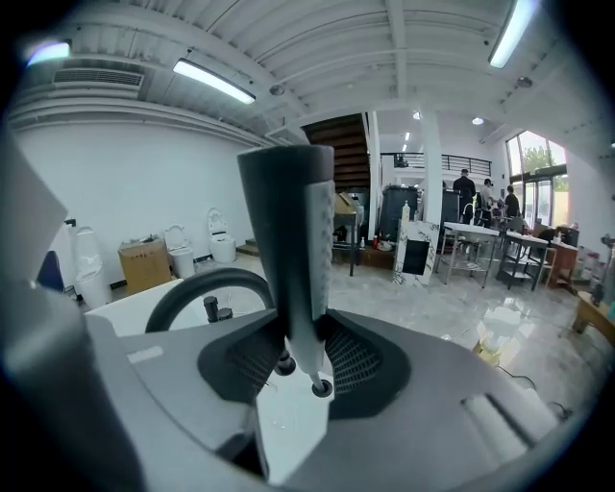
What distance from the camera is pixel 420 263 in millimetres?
1514

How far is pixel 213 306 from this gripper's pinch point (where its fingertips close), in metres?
0.45

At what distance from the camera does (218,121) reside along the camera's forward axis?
1936 millimetres

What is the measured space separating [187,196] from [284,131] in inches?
99.95

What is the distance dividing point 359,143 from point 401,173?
17.533 feet

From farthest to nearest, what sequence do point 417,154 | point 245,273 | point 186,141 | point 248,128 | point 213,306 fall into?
1. point 417,154
2. point 248,128
3. point 186,141
4. point 213,306
5. point 245,273

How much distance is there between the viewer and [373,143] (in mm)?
2245

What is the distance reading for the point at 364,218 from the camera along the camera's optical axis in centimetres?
300.5

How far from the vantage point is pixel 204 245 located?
8.381 feet

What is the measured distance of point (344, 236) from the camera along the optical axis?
105.92 inches

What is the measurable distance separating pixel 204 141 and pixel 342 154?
10.024 ft

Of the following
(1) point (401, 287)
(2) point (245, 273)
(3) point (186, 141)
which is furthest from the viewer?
(3) point (186, 141)

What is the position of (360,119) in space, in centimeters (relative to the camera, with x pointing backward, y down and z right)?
(-225.2, -238.6, 106.4)

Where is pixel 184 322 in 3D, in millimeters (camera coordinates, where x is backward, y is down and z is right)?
(-394, 293, -440)

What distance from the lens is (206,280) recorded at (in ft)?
0.46

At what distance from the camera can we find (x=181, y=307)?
117 millimetres

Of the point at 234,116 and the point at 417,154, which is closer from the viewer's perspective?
the point at 234,116

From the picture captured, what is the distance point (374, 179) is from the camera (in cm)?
229.0

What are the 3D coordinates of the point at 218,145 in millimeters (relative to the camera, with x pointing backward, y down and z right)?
(-2453, -2018, -1843)

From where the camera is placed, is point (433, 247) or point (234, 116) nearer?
point (433, 247)

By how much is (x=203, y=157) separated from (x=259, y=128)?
4.952ft

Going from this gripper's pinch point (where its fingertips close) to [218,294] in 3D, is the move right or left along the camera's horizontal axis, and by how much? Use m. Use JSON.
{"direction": "left", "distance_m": 1.050}

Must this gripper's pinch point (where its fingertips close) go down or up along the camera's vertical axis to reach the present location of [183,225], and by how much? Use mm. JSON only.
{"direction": "up", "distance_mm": 344}

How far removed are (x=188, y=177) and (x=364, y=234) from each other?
348.4cm

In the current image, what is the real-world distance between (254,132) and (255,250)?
2.89m

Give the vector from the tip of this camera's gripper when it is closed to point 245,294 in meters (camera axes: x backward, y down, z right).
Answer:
(-1.474, 0.571, -0.709)

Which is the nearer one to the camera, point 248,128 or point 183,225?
point 183,225
